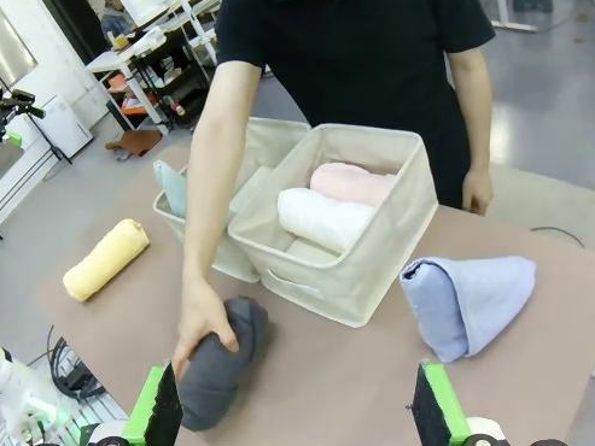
Input: Report the depth value at the grey towel at (217, 363).
Output: Approx. 57 cm.
Input: Please compare the surface at (366, 258) and the surface at (16, 82) and say which is nearer to the camera.
Output: The surface at (366, 258).
Input: Estimate the real-world distance between the grey towel at (217, 363) and the surface at (58, 27).
Output: Approx. 446 cm.
Input: Now find how far the surface at (73, 150) is from the surface at (330, 139).
Output: Approx. 380 cm.
Input: the depth at the surface at (59, 106)?
Output: Approx. 358 cm.
Input: Depth reading at the surface at (330, 139)?
Output: Approx. 78 cm.
Input: Estimate how far from the lens the surface at (38, 98) is.
Output: Approx. 369 cm.
Input: Less than 710 cm between the lens and the surface at (73, 150)?
Output: Yes.
